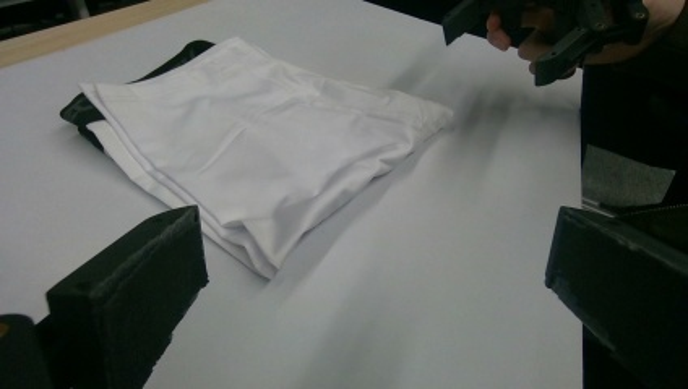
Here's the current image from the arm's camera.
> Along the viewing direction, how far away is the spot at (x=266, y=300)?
Approximately 8.1 inches.
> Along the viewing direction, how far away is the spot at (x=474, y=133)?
Approximately 13.9 inches.
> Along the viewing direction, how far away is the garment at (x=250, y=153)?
Approximately 10.9 inches.
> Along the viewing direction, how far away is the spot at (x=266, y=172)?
Approximately 10.4 inches.
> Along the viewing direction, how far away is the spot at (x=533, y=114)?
Approximately 15.4 inches.
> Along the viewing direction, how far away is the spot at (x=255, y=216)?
Approximately 9.4 inches.
